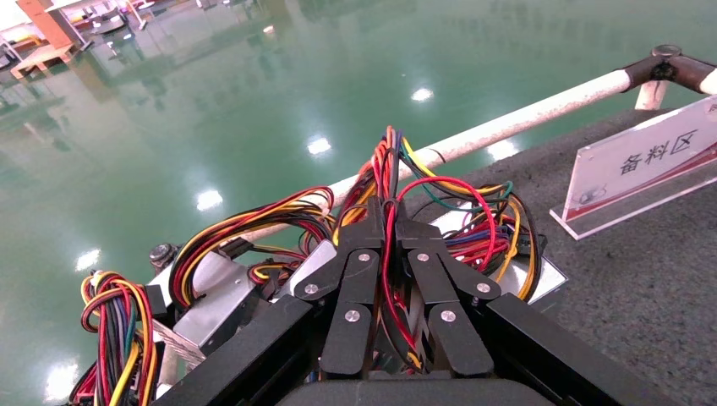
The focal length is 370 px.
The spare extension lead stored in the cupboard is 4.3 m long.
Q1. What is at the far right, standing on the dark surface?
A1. A sign with Chinese characters

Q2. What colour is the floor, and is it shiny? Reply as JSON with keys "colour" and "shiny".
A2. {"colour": "green", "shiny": true}

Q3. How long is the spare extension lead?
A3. 4.3 m

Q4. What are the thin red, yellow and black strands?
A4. They are bundles of electrical wires.

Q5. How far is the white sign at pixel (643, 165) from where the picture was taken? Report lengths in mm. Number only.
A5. 398

